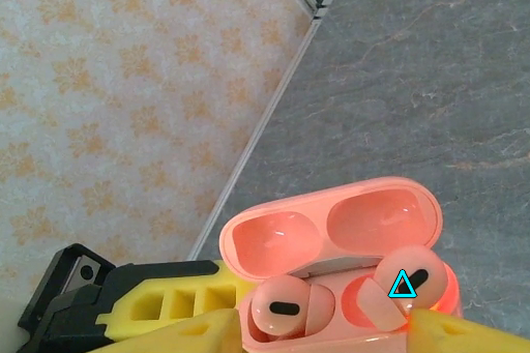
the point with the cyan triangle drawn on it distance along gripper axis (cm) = 0.8
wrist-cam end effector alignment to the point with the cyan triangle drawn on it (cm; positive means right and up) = 1.9, 0.6
